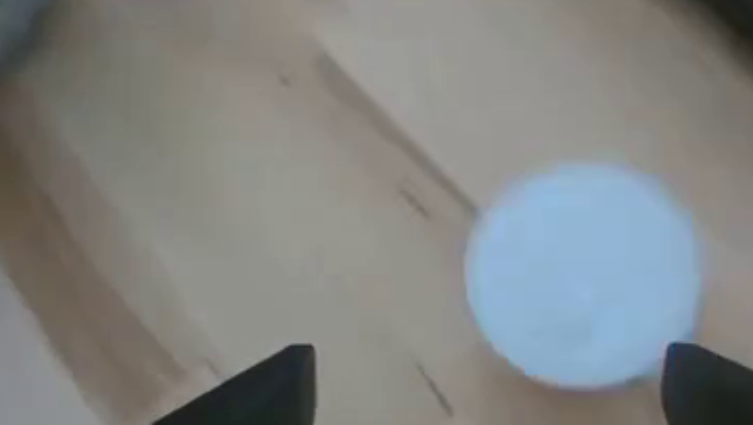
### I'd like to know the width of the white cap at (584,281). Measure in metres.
0.044 m.

